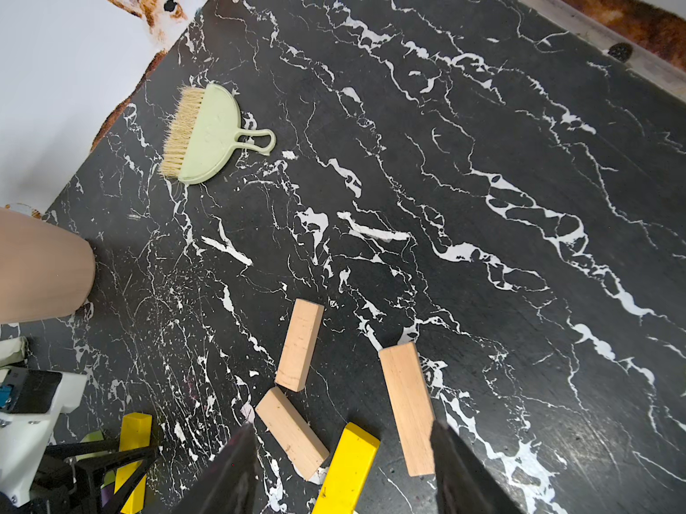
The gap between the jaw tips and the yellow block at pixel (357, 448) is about 17 cm.
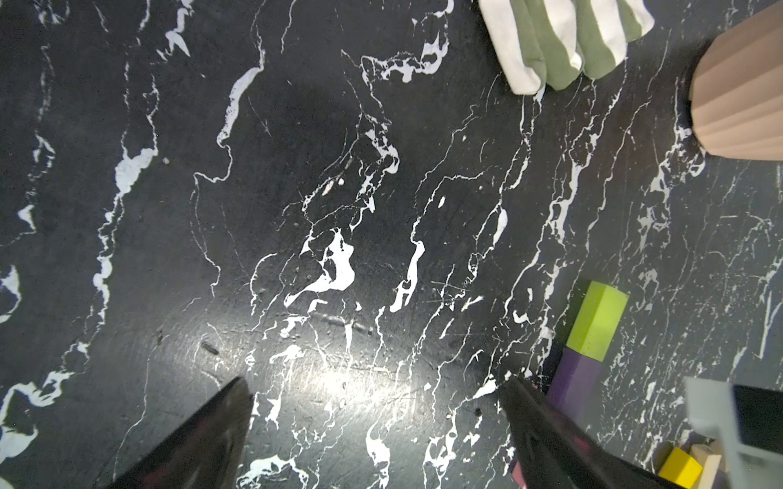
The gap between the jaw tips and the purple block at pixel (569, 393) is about 22 cm.
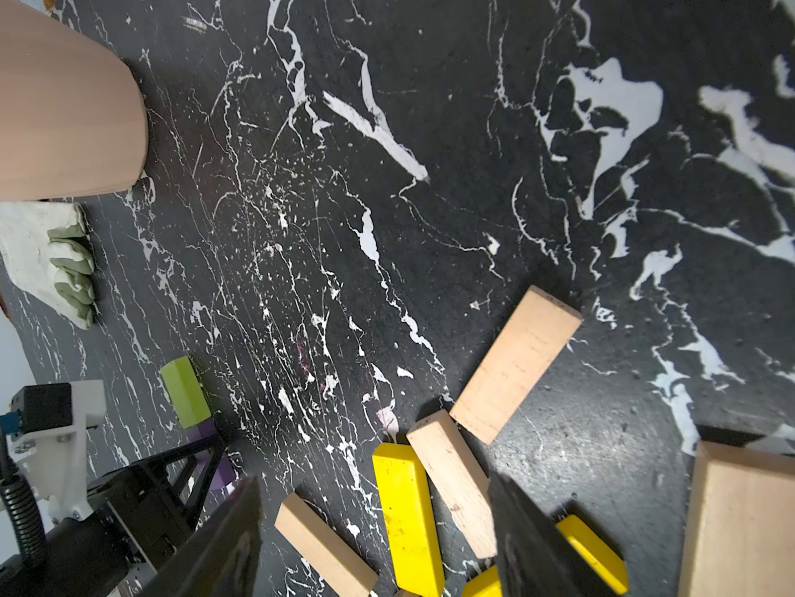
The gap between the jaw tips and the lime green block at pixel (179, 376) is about 28 cm.
